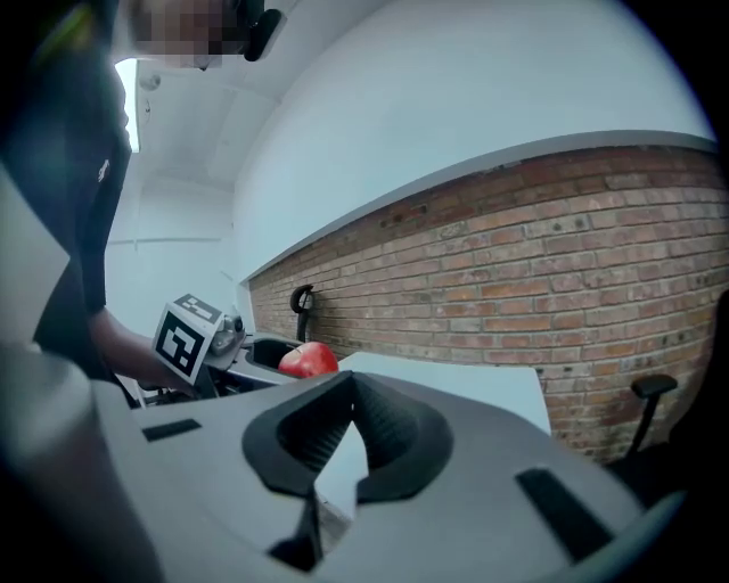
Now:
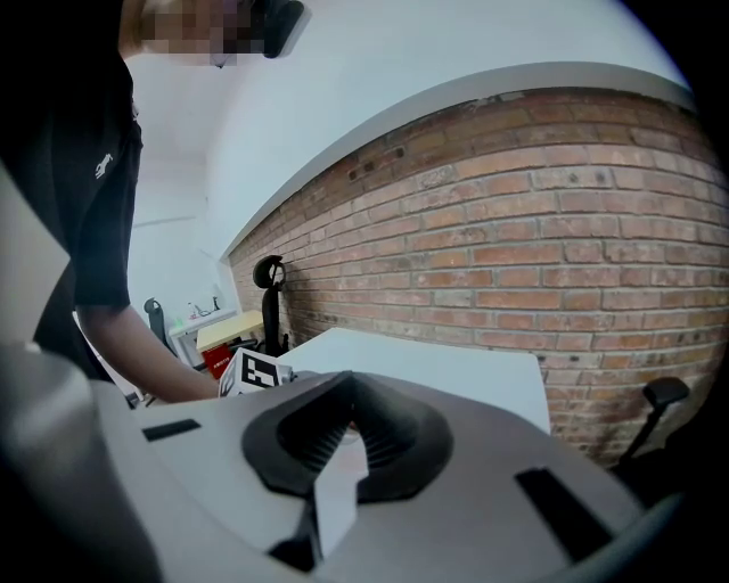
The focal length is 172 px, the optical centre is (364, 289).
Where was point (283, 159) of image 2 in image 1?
[324, 205]
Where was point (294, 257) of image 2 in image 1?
[323, 288]
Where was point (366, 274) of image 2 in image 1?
[392, 306]
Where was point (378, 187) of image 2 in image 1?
[405, 235]
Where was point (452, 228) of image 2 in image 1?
[464, 270]
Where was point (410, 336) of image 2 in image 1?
[429, 358]
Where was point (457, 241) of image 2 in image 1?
[468, 280]
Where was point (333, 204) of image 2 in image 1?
[364, 245]
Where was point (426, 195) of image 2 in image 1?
[444, 244]
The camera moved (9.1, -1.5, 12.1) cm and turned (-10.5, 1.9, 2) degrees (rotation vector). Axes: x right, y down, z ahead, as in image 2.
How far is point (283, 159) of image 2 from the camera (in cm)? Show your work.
In image 1: (324, 205)
Lens distortion: too large to triangulate
Depth by eye ≈ 54.7 cm
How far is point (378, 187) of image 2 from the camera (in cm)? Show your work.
In image 1: (405, 235)
Lens distortion: too large to triangulate
Depth by eye ≈ 50.7 cm
